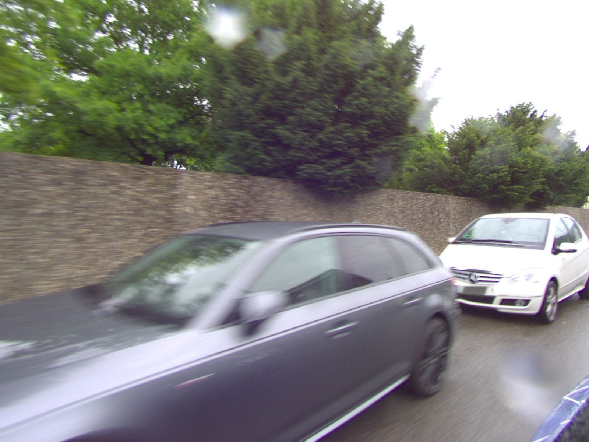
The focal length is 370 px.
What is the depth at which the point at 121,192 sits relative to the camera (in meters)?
5.43

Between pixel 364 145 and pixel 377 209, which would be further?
pixel 377 209

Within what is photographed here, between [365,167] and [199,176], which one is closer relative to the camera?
[199,176]

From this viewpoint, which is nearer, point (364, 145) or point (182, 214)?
point (182, 214)

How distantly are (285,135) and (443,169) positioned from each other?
9.51 m

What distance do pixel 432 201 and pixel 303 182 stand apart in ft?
19.0

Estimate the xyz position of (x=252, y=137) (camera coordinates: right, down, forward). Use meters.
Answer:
(-0.99, -1.88, 8.54)

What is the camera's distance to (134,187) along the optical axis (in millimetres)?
5545

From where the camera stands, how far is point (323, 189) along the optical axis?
815 cm

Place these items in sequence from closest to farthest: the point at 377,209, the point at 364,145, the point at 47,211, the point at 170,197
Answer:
the point at 47,211
the point at 170,197
the point at 364,145
the point at 377,209

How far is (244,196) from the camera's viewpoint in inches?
275

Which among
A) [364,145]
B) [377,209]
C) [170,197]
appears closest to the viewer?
[170,197]

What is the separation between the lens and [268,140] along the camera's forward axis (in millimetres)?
7659

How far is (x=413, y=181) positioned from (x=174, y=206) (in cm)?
1350

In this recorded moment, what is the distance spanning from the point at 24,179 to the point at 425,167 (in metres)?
14.5

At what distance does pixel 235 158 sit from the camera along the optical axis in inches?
308

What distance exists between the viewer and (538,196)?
1801 centimetres

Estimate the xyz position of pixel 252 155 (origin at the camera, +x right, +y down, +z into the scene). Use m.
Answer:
(-0.86, -1.29, 7.43)

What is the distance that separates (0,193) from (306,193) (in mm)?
5387

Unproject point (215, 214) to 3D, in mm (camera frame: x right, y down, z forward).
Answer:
(-1431, -110, 6555)

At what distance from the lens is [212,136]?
8139 mm

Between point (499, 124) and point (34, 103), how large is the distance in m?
16.5

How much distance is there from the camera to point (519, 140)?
14.5 metres
